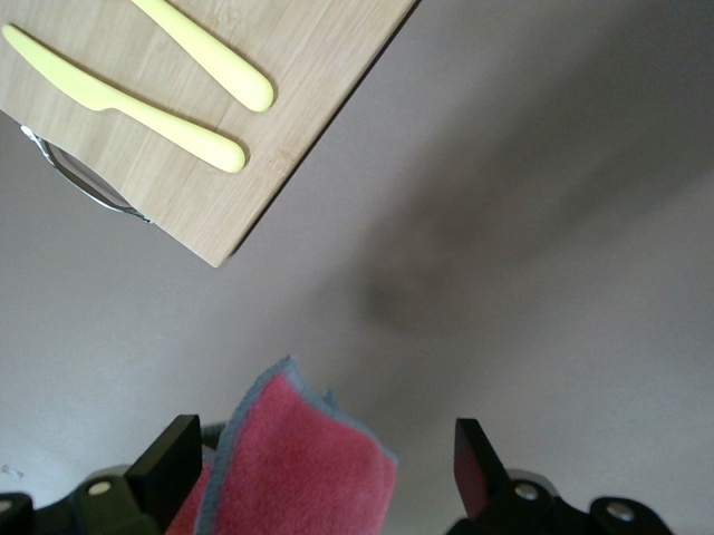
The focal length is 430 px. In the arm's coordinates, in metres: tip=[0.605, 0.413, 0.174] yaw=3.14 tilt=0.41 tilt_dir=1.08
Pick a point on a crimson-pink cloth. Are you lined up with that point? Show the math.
Crimson-pink cloth: pixel (298, 467)
Where the gripper would land: (390, 243)
Gap right in the image ≈ -0.010 m
Gap up in the image ≈ -0.013 m
Image right, in the arm's axes = (cos(yaw), sin(yaw)) = (cos(3.14), sin(3.14)) = (-1.000, 0.002)
Image up, in the arm's axes = (-sin(yaw), cos(yaw)) = (-0.002, -1.000)
Move = gap right · image right + gap up · image up = -0.010 · (-1.000, 0.002) + (-0.013) · (-0.002, -1.000) = (0.010, 0.013) m
Goal = tip + move = (0.605, 0.413) + (0.010, 0.013) = (0.615, 0.426) m
Length of the move = √(0.010² + 0.013²) = 0.016 m
Lined up (within 0.02 m)? 0.016 < 0.02, so yes
